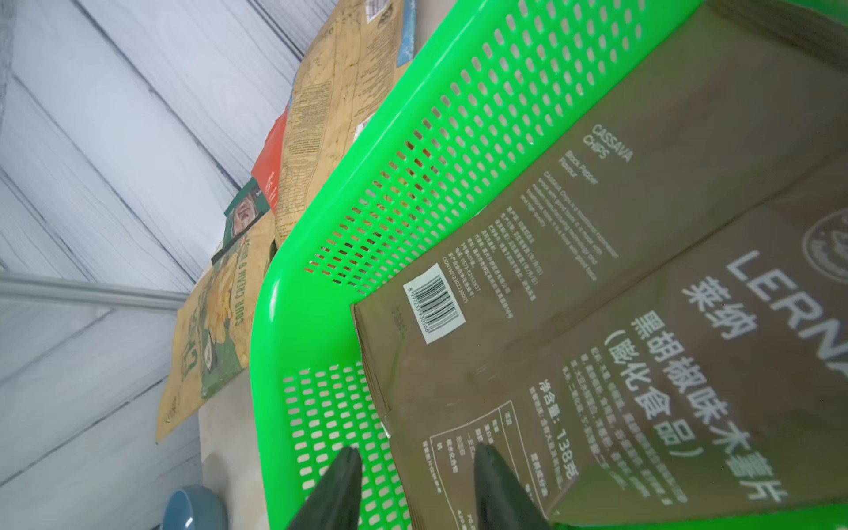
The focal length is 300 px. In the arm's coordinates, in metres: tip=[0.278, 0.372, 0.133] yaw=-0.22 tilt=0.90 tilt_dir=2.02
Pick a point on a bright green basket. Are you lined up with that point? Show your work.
Bright green basket: pixel (516, 65)
Spot straight below the gripper: (512, 411)
Error right in the image: about 0.021 m
Error up in the image: about 0.166 m
Image right, in the arm's axes = (cos(yaw), sin(yaw)) = (cos(-0.22), sin(-0.22)) = (0.976, -0.218)
Image up, in the arm's axes = (-sin(yaw), cos(yaw)) = (0.218, 0.976)
Move = error right * image right + error up * image up = 0.021 * (0.976, -0.218) + 0.166 * (0.218, 0.976) = (0.057, 0.157) m
New position = tip + move = (0.278, 0.372) + (0.057, 0.157) = (0.335, 0.529) m
Distance to move = sqrt(0.057^2 + 0.157^2) = 0.167 m
Lined up (within 0.02 m)? 0.167 >= 0.02, so no
